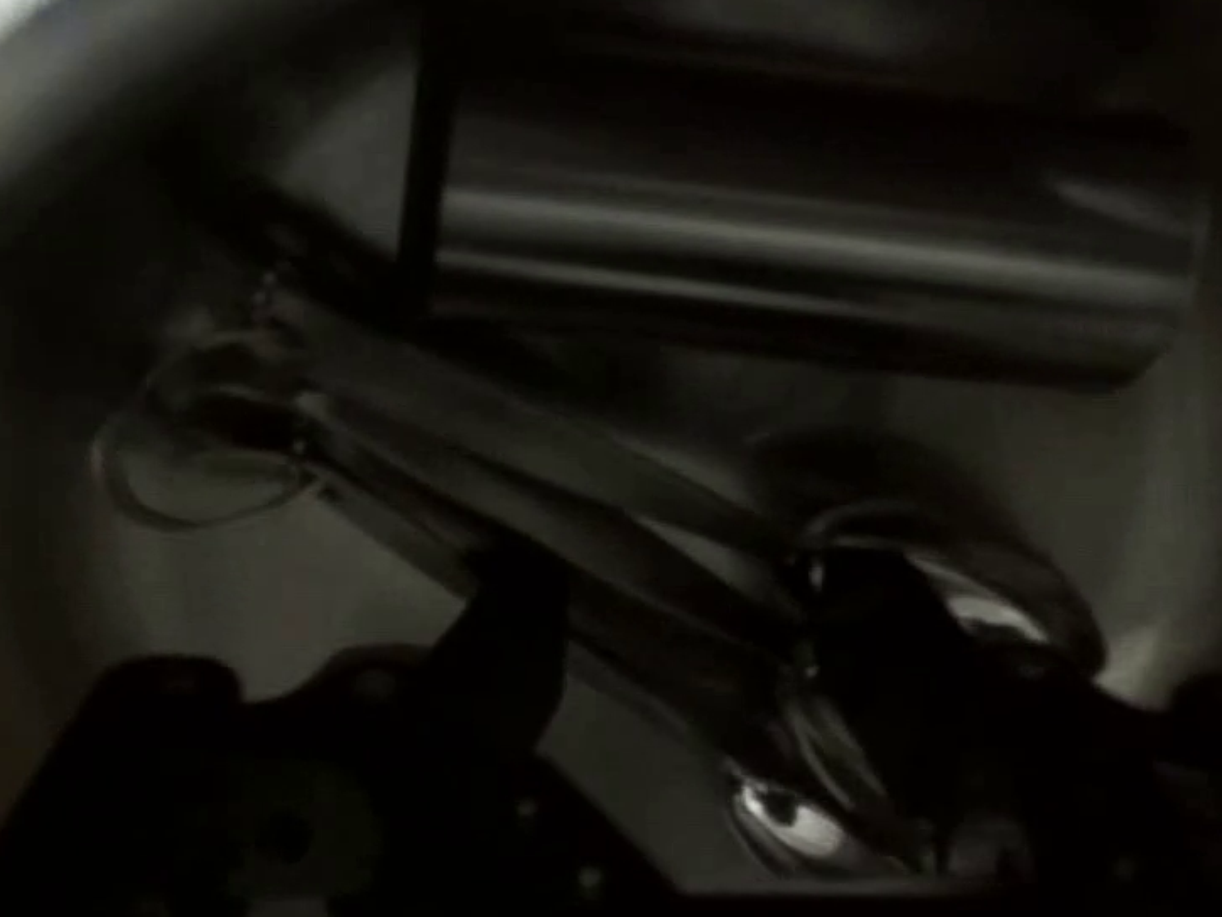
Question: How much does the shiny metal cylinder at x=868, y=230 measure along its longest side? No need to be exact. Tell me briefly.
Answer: About 8cm, I think.

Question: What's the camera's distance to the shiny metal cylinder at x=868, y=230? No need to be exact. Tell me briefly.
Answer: Maybe 13cm.

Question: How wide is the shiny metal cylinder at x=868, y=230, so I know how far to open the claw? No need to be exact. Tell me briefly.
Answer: roughly 3cm

